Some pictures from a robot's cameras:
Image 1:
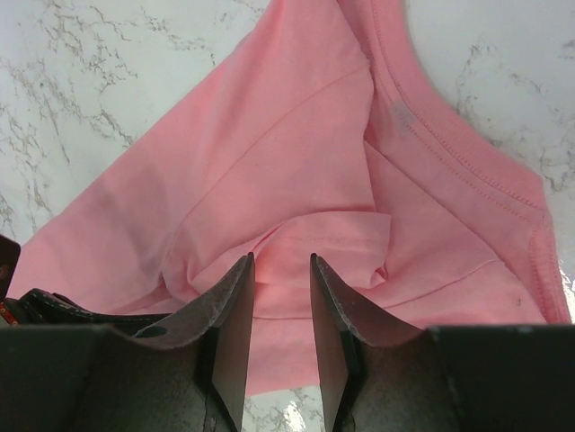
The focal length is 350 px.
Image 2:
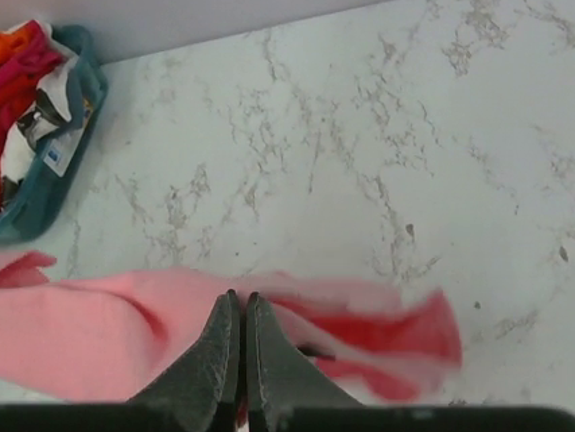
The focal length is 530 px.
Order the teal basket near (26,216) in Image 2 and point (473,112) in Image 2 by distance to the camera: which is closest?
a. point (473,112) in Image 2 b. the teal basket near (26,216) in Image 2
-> a.
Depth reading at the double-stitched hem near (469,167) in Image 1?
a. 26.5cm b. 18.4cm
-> b.
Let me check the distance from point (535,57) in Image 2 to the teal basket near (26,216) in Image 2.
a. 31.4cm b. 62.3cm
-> b.
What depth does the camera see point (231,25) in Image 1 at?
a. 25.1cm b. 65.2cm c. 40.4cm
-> a.
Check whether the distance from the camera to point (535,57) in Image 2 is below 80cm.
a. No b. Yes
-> b.
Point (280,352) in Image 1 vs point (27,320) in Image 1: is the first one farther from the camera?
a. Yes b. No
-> a.
